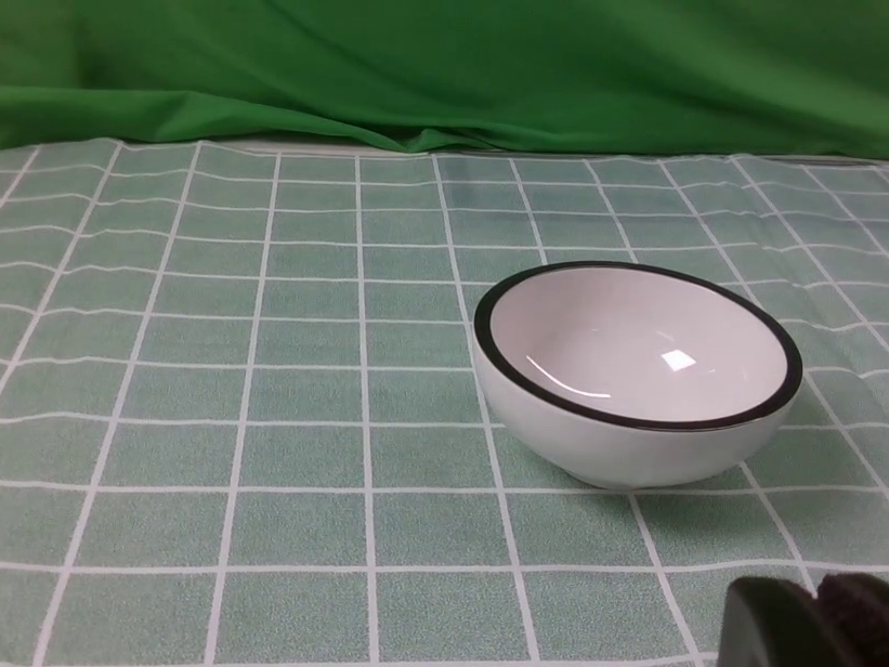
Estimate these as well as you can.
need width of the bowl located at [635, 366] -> 11.0 centimetres
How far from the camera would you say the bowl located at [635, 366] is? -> 38.2 centimetres
